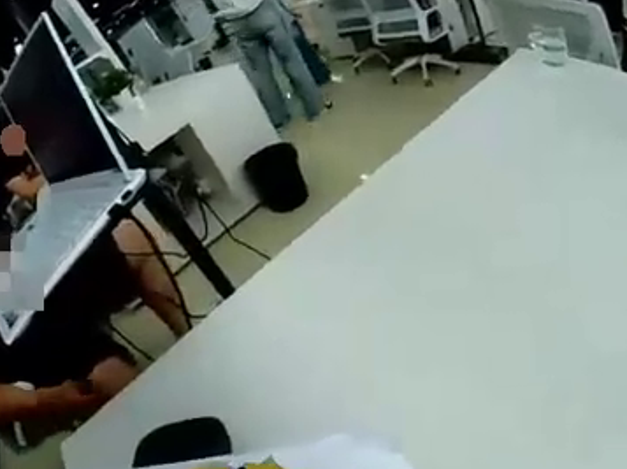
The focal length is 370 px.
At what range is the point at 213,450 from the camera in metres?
0.247

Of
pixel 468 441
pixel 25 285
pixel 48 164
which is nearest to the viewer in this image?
pixel 468 441

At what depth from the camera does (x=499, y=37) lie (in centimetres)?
294.4

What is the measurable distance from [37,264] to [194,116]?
1446mm

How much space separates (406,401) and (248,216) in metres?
1.867

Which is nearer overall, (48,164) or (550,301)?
(550,301)

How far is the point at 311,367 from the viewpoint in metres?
0.303

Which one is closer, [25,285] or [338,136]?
[25,285]

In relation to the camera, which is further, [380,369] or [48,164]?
[48,164]

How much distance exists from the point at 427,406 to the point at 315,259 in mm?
209

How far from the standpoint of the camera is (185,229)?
0.663 meters

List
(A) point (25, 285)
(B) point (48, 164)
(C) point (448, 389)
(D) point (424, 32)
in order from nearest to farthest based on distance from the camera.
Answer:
1. (C) point (448, 389)
2. (A) point (25, 285)
3. (B) point (48, 164)
4. (D) point (424, 32)

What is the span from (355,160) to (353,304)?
6.168 ft

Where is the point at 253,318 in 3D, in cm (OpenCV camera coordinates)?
(-6.1, 8.7, 37.0)

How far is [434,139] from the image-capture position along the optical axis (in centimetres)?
52.0

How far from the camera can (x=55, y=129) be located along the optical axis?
1.386 ft

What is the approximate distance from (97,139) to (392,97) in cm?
265.2

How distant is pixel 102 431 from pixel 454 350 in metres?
0.362

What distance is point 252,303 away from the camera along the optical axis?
1.277ft

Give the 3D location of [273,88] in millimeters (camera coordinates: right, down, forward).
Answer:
(-258, -1118, 2661)

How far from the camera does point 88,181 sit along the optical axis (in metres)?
0.453

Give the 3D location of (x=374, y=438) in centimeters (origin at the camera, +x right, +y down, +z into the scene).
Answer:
(5.1, 14.4, 23.9)

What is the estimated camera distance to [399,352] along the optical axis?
0.288 metres
